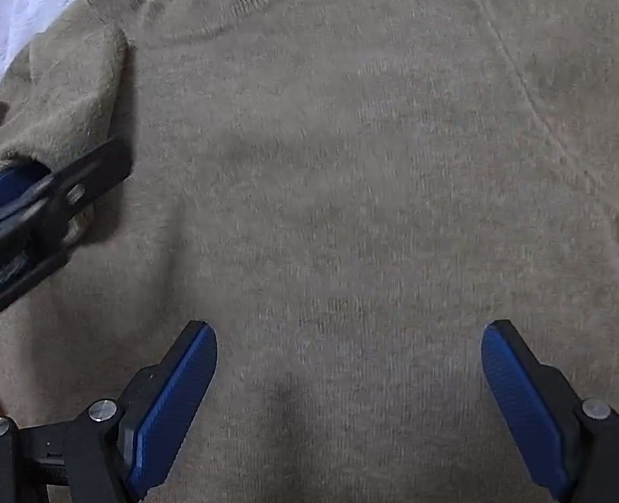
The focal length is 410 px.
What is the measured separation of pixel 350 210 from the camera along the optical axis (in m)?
0.174

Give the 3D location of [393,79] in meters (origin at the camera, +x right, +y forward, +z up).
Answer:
(0.039, 0.178, 0.081)

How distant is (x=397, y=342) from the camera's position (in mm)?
160

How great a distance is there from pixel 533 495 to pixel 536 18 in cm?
22.6

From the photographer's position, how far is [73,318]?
0.212m

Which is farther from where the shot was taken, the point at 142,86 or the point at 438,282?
the point at 142,86

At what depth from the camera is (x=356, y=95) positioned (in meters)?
0.182

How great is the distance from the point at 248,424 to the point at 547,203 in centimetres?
16.1

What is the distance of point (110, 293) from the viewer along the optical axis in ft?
0.674

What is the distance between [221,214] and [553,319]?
154 millimetres

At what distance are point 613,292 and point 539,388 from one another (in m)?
0.092

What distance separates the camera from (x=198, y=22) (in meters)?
0.214

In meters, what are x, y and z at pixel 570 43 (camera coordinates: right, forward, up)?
(0.127, 0.151, 0.101)

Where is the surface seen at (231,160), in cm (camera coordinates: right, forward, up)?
(-3.9, 19.5, 4.4)

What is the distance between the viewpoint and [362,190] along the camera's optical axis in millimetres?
174

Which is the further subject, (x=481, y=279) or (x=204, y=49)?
(x=204, y=49)

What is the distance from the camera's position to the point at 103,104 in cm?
20.9

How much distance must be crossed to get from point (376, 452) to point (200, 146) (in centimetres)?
16.7

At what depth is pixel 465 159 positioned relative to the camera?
0.162 m

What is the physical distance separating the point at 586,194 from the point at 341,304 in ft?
0.379
